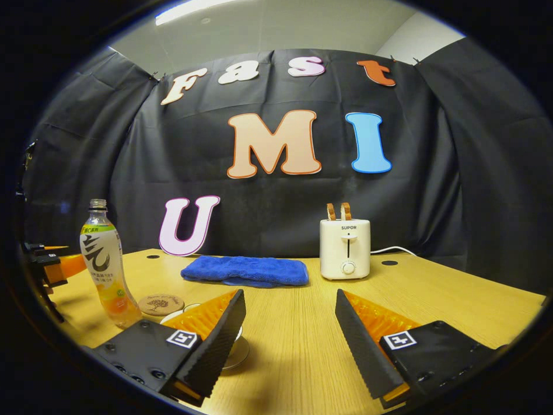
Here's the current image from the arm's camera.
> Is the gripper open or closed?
Open
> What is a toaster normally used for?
Toasting bread
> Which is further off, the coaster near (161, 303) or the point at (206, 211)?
the point at (206, 211)
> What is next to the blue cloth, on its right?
A white toaster is to the right of the blue cloth.
